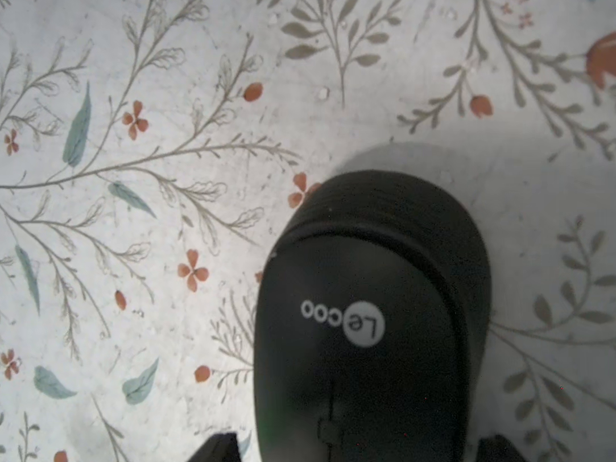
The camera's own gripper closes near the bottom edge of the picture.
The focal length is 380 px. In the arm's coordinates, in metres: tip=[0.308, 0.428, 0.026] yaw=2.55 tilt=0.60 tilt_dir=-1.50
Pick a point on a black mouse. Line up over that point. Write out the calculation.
Black mouse: pixel (363, 364)
Where the gripper would land: (362, 454)
Error right in the image ≈ 0.005 m
Error up in the image ≈ 0.025 m
Image right, in the arm's axes = (cos(yaw), sin(yaw)) = (cos(2.55), sin(2.55)) = (-0.830, 0.558)
Image up, in the arm's axes = (-sin(yaw), cos(yaw)) = (-0.558, -0.830)
Move = error right × image right + error up × image up = 0.005 × (-0.830, 0.558) + 0.025 × (-0.558, -0.830) = (-0.018, -0.018) m
Target = tip + move = (0.308, 0.428) + (-0.018, -0.018) = (0.290, 0.410) m
Length of the move = √((-0.018)² + (-0.018)²) = 0.025 m
Lined up before the move (within 0.02 m)? 0.025 ≥ 0.02, so no
